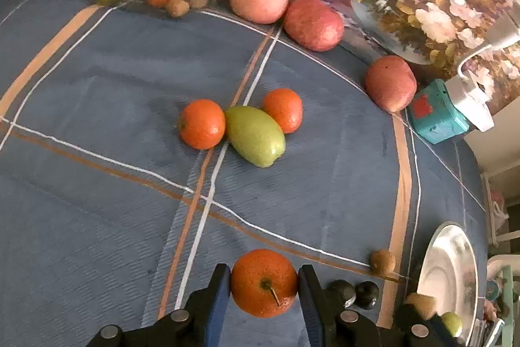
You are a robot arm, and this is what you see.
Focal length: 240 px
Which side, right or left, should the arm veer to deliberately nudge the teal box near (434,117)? Right
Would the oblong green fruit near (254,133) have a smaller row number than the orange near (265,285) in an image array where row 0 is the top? Yes
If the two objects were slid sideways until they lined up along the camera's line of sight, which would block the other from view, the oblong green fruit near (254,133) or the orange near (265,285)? The orange
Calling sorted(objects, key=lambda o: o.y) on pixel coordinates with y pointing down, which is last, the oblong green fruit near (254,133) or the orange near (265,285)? The orange
